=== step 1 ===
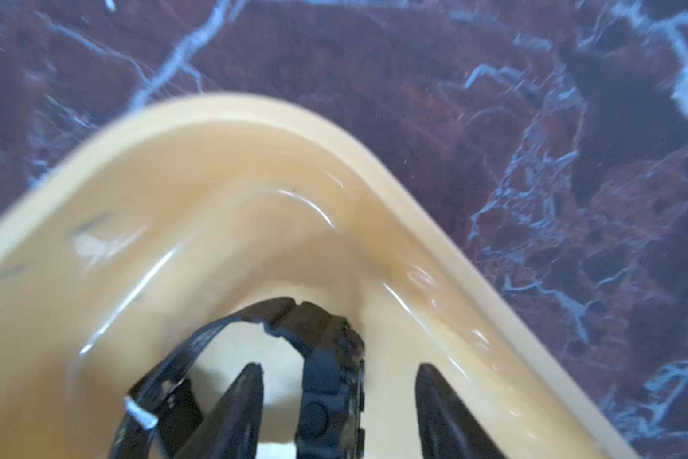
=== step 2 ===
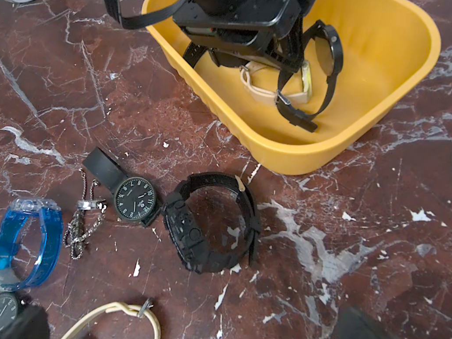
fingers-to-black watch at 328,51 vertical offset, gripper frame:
up 0.048 metres
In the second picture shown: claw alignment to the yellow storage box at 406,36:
right 0.170 metres and up 0.059 metres
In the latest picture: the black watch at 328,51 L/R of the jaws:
right
